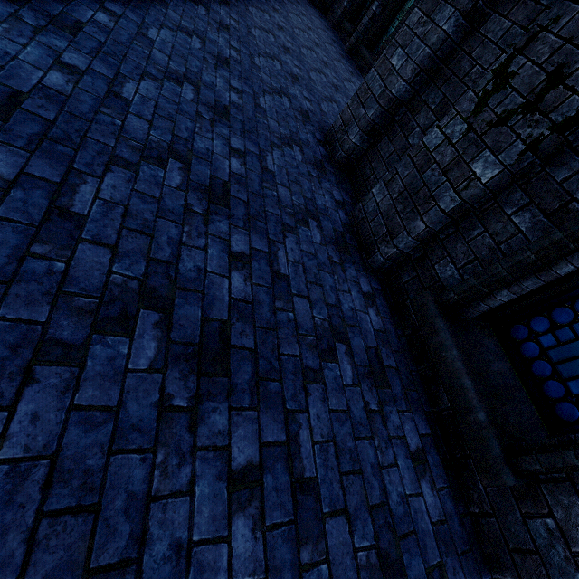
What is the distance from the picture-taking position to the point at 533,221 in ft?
7.68

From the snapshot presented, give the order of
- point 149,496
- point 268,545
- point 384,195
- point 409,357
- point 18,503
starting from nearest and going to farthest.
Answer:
point 18,503, point 149,496, point 268,545, point 409,357, point 384,195

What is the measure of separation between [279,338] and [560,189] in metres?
2.45

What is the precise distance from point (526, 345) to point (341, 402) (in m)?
1.80

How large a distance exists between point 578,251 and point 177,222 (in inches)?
113

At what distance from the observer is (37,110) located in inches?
78.6

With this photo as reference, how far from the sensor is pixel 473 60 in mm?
3146

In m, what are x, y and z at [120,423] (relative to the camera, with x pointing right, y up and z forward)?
(-0.79, -0.63, 1.35)

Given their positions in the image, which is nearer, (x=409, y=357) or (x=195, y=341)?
(x=195, y=341)

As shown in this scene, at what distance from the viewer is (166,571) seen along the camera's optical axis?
1.18 m

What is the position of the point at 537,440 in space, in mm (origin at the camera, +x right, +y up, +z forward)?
(1863, -1130, 2172)

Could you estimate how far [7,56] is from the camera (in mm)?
2098

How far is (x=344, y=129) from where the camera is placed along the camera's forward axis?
4453 millimetres

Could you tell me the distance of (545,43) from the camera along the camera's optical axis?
7.54ft

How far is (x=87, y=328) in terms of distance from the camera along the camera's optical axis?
1475 mm

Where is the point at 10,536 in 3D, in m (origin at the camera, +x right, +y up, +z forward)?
(-0.98, -0.86, 1.01)

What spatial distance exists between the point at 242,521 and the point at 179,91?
3.83m

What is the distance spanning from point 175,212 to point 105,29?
2.44 m

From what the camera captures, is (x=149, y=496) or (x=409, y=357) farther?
(x=409, y=357)

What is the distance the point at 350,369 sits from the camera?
2371mm

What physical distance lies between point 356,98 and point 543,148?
2902 millimetres

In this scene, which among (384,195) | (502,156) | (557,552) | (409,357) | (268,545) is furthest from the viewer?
(384,195)

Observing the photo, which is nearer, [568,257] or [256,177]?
[568,257]
